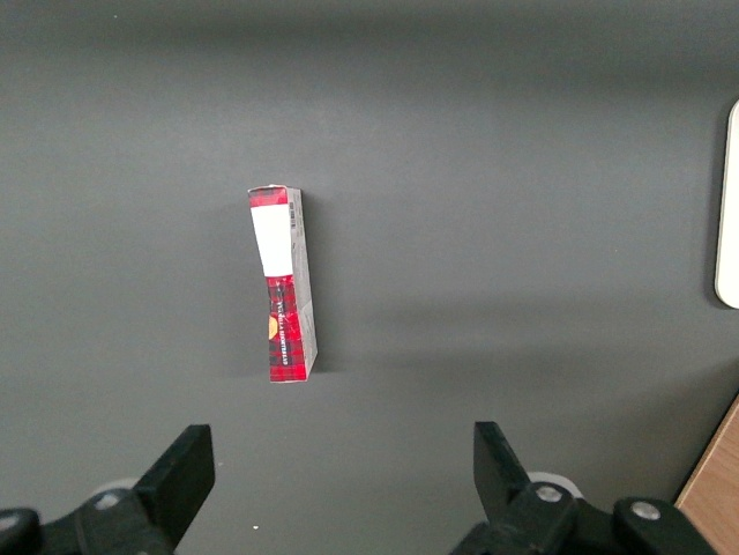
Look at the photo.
I need the actual distance from the red-and-grey carton near 284,285 to point 288,93, not the on-screen one. Answer in cm.
Answer:
21.9
Estimate depth: the red-and-grey carton near 284,285. Answer in cm.
Answer:
47.0
Guess how far point 52,57 is from the lens. Answer in cm.
Answer:
49.5
Tell me how far it is between point 293,261 and point 633,250. Answer in cm.
Answer:
40.3
Give me the depth of point 288,93. Answer in cm.
Answer:
50.4
Give the depth of point 101,438 relative to the camera. Answer in cm.
Answer:
58.1
